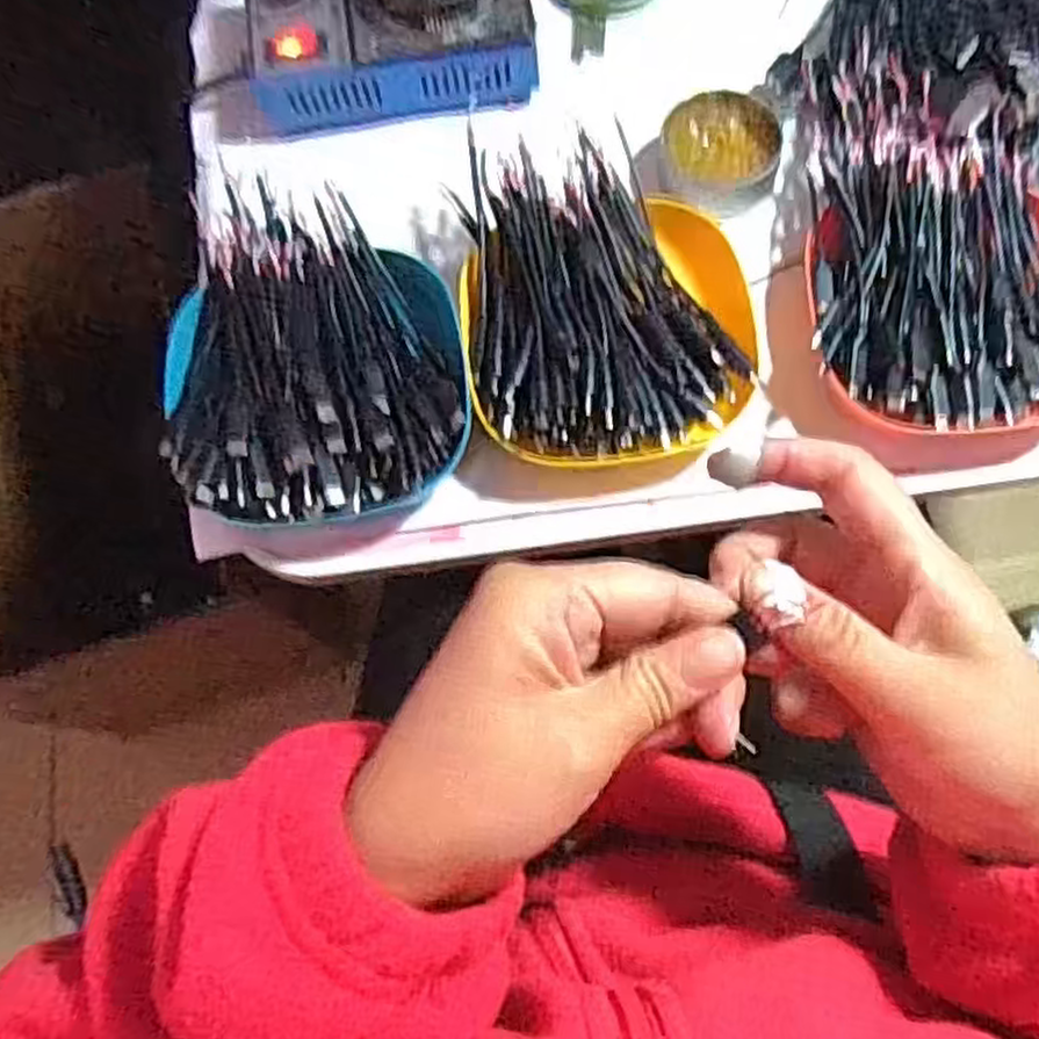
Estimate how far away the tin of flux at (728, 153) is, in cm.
46.5
